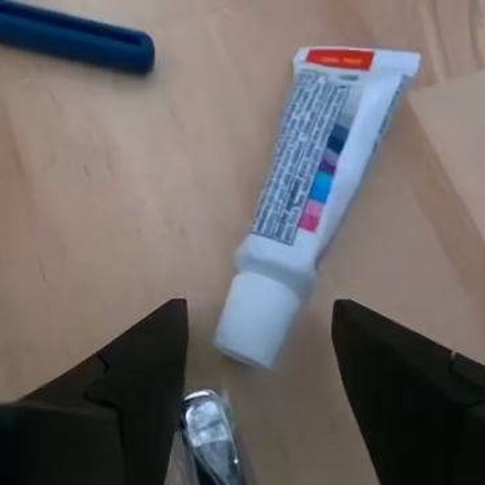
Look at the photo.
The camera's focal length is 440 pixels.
side offset the blue handle seen at <3, 27> (millimeters; use signs: + is right): -72
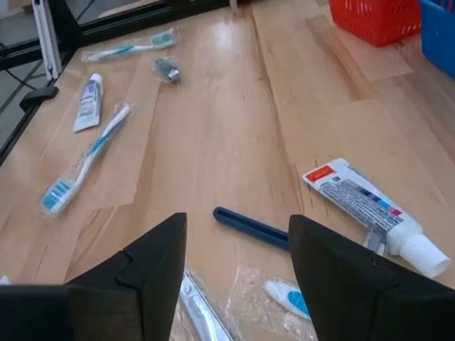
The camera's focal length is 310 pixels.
side offset the wrapped brush seen at <287, 298> (millimeters; positive means right): 32
